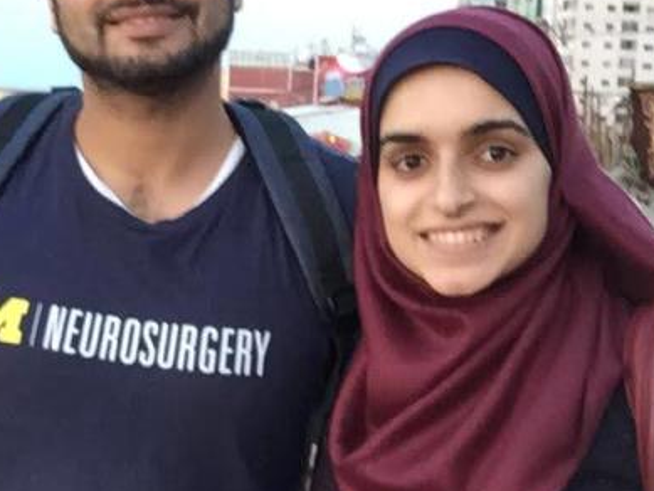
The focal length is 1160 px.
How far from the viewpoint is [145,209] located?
79.3 inches

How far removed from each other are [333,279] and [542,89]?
466mm

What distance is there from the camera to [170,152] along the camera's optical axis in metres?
2.04

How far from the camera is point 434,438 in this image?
1593 mm

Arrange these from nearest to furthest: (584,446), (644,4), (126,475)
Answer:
(584,446)
(126,475)
(644,4)

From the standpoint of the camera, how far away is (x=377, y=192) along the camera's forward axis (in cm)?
178

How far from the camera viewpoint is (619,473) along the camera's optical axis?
4.99 ft

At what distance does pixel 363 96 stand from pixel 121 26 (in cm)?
49

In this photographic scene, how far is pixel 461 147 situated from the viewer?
5.44 feet

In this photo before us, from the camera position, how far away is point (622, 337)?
1633 millimetres

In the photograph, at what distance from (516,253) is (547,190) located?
0.11 meters

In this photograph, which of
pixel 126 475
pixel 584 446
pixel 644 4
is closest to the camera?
pixel 584 446

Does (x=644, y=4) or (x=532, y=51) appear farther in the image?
(x=644, y=4)

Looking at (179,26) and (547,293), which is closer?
(547,293)

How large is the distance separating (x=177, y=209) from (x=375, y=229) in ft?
1.34

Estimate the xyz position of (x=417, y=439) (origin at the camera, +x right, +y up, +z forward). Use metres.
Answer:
(0.13, -0.27, 1.61)

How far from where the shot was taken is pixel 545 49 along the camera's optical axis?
175cm

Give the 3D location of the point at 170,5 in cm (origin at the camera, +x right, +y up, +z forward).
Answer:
(-28, 42, 203)

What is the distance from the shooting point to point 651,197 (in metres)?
12.7

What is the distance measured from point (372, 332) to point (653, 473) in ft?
1.49

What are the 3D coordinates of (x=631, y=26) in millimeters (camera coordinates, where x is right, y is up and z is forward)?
(16735, 12073, 64270)

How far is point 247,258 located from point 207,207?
0.12 m

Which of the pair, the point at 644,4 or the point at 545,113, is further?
the point at 644,4
